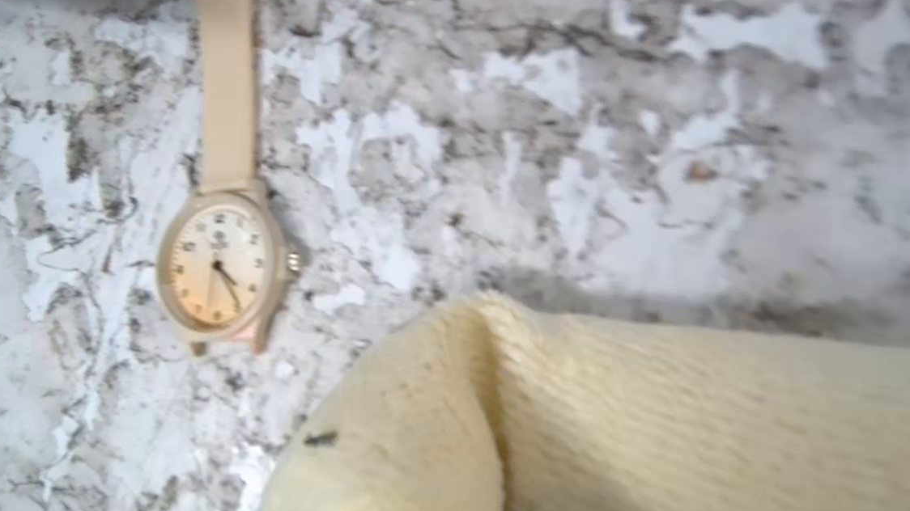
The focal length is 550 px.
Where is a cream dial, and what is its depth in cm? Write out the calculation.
Location: (215, 272)
Endpoints: (193, 215), (243, 315)
Size in the image = √((243 − 193)² + (315 − 215)²) = 112 px
Physical size ≈ 2.6 cm
Distance from the camera = focal length × physical size ÷ size in the image = 550 × 2.6 ÷ 112 = 12.8 cm
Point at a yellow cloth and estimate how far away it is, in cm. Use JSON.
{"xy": [728, 504], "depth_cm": 7.8}
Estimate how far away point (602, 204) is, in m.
0.108
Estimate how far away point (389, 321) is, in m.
0.116
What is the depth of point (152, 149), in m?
0.139
